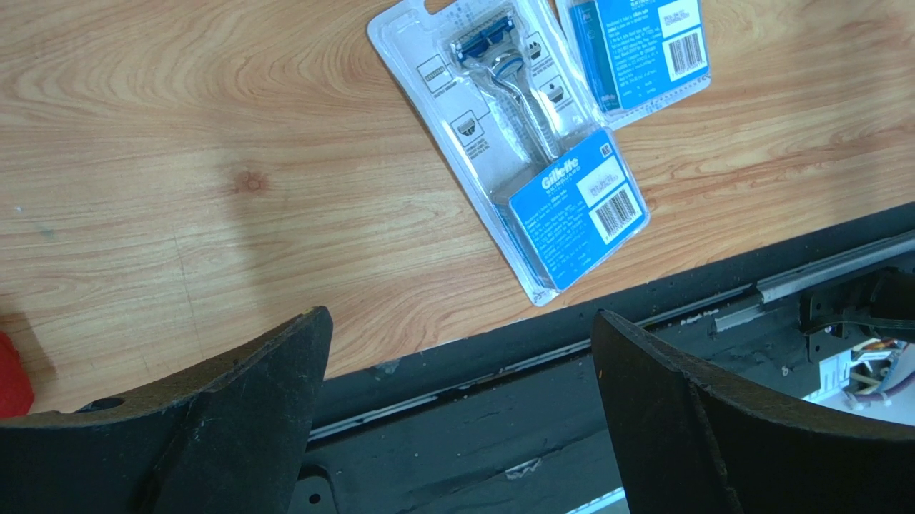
From the hand's current position, the barcode seen at (684, 54) is to the right.
Measured from the fingertips, the red cloth seen at (17, 395) is 198 mm away.
The fingertips would come level with the barcode seen at (684, 54) after a forward move of 212 mm.
